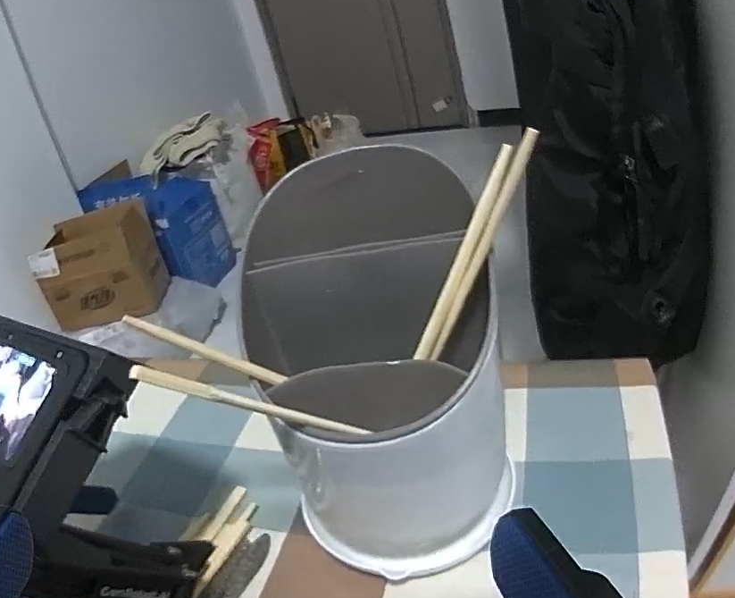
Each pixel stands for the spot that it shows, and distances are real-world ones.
For the log: distance between point column 344, row 422 and point column 235, row 182? Use a full sentence.
Taking depth into account, point column 344, row 422 and point column 235, row 182 are 58.2 inches apart.
Estimate how far point column 606, row 357 lies from point column 40, row 52 in the physical scene. Use a full sentence.
The estimated distance from point column 606, row 357 to point column 40, row 52 is 57.1 inches.
How far off is point column 624, row 255 from point column 571, row 537? Use a full sentence.
Point column 571, row 537 and point column 624, row 255 are 10.0 inches apart.
Point column 606, row 357 is how far from the camera? Use a full sentence.
Point column 606, row 357 has a depth from the camera of 18.3 inches.
Give the depth of point column 571, row 537 relative to the camera. Use a full sentence.
The photo places point column 571, row 537 at a depth of 9.7 inches.
